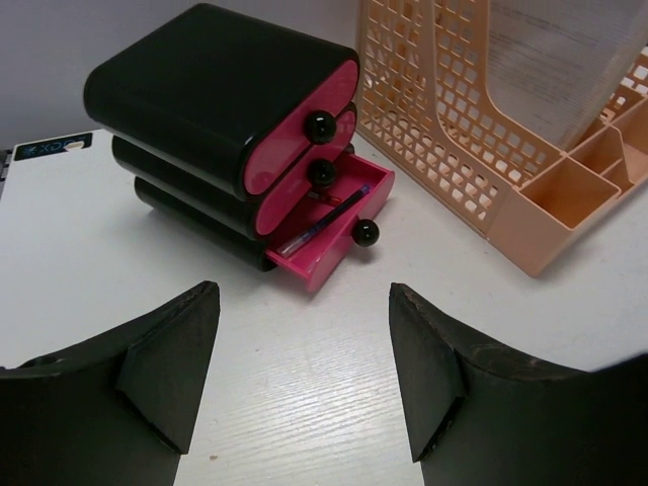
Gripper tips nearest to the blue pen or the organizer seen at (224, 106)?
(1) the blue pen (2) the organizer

(2) the organizer

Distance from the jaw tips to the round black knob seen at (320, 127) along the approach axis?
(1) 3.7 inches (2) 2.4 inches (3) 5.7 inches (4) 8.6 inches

(4) 8.6 inches

